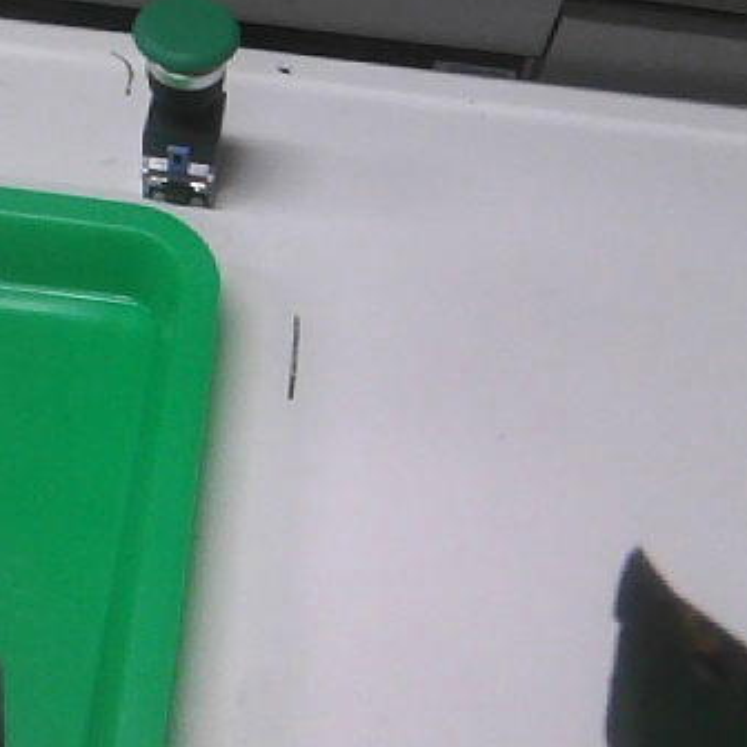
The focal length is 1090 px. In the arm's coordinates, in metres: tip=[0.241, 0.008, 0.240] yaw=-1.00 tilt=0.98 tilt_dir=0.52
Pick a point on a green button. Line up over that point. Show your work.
Green button: pixel (185, 32)
Going straight down, the gripper lands: below the image
Offset right in the image ≈ -0.026 m
Offset up in the image ≈ 0.287 m
Image right, in the arm's axes = (cos(yaw), sin(yaw)) = (cos(-1.00), sin(-1.00)) = (0.540, -0.841)
Image up, in the arm's axes = (-sin(yaw), cos(yaw)) = (0.841, 0.540)
Move = offset right × image right + offset up × image up = -0.026 × (0.540, -0.841) + 0.287 × (0.841, 0.540) = (0.227, 0.177) m
New position = tip + move = (0.241, 0.008) + (0.227, 0.177) = (0.468, 0.185) m
Distance to move = √(0.227² + 0.177²) = 0.288 m
Lined up to begin with (within 0.02 m)? 0.288 ≥ 0.02, so no
